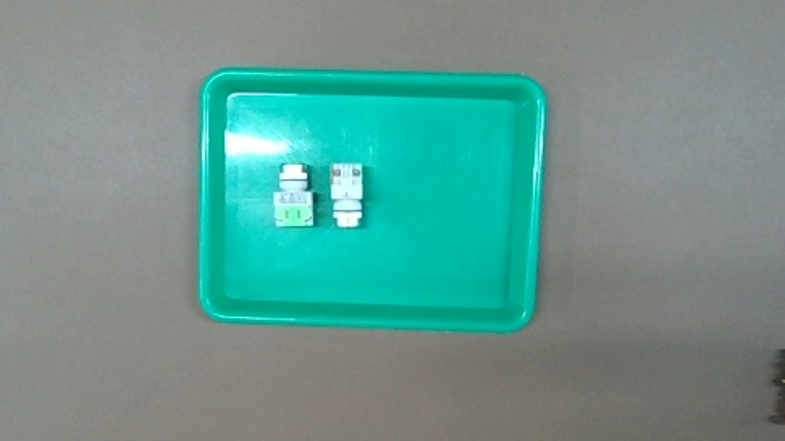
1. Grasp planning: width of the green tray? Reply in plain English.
33.8 centimeters, roughly.
